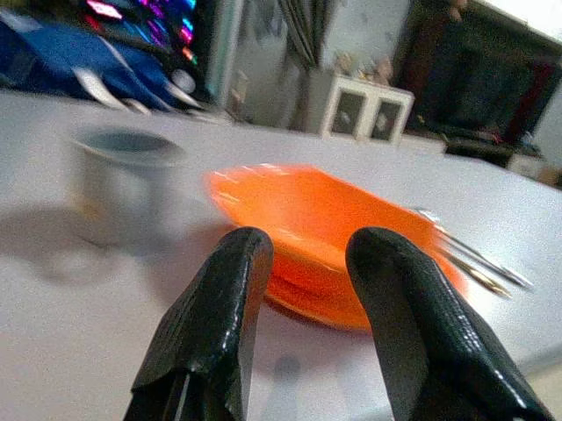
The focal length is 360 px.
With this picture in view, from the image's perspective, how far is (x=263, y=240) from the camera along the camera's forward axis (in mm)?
95

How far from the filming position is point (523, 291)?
14.80 inches

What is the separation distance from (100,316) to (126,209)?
0.081m

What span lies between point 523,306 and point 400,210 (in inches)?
6.11

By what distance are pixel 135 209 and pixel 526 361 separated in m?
0.315

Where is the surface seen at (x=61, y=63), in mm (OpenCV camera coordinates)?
(-459, -304, 728)

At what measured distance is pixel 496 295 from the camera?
1.170 ft

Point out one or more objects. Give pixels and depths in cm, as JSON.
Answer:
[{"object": "cup", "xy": [119, 184], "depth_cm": 25.0}]

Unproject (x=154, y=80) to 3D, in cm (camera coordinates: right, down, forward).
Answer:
(-32.2, -32.6, 88.1)

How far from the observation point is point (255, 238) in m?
0.091

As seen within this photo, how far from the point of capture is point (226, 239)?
91 mm

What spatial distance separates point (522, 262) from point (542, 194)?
0.587 meters

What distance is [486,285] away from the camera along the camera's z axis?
14.58 inches

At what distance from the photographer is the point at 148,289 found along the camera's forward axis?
0.801 ft

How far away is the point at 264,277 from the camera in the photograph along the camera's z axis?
94 millimetres

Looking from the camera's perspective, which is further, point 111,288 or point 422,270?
point 111,288

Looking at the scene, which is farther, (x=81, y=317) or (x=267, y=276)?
(x=81, y=317)

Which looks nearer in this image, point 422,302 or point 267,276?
point 422,302
